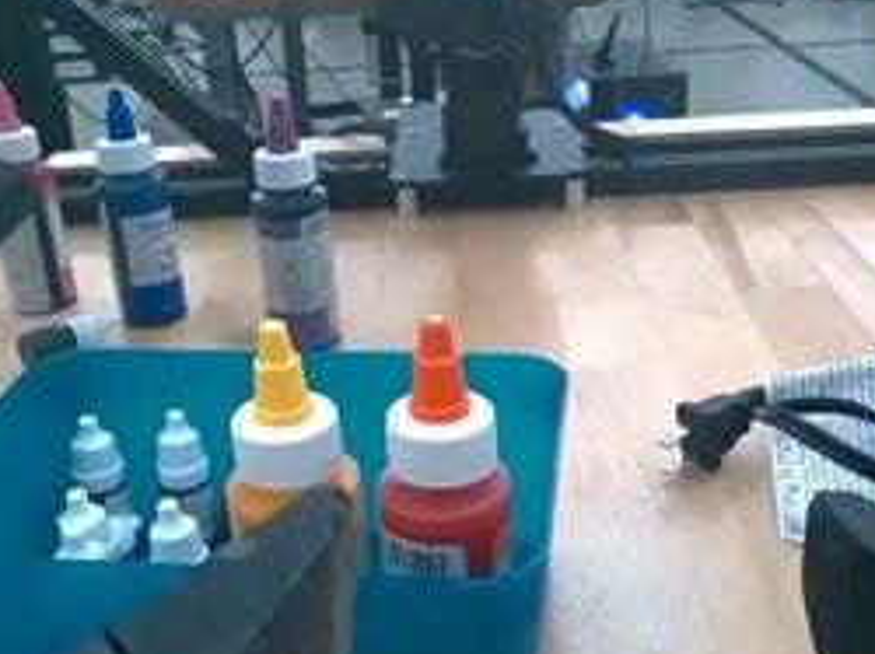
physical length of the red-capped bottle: 6 centimeters
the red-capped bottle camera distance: 27 centimeters
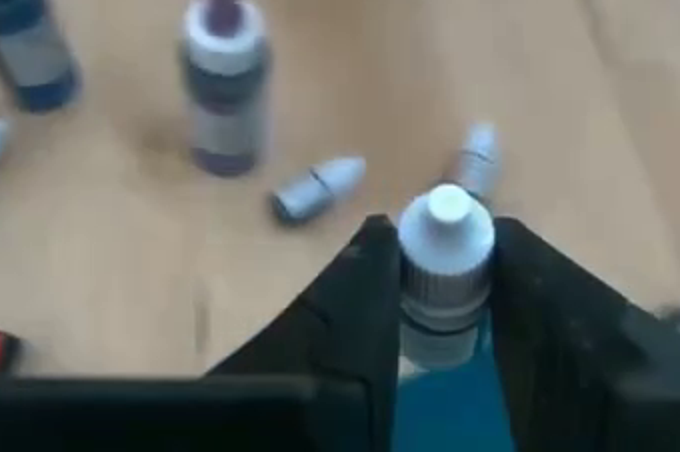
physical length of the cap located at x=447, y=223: 2 centimeters
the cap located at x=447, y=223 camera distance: 9 centimeters
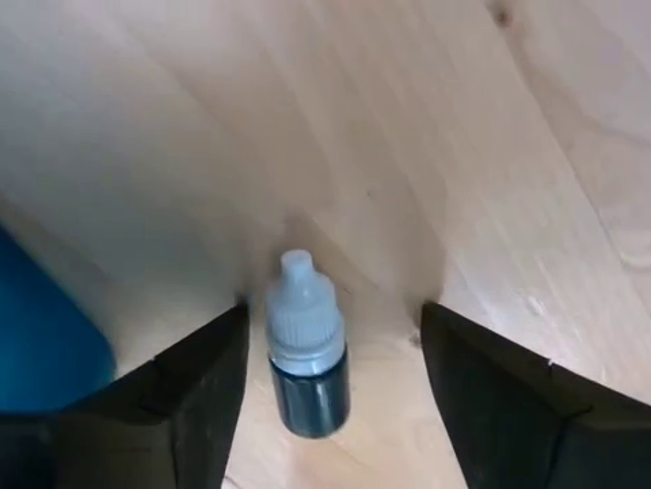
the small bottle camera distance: 9 centimeters
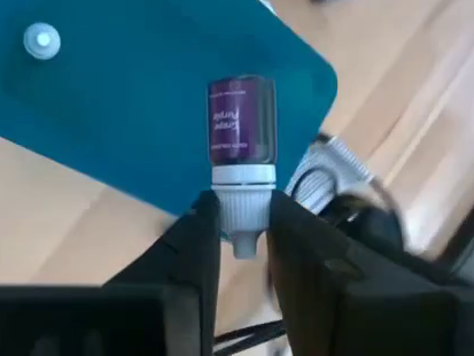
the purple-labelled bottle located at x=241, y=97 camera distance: 10 centimeters
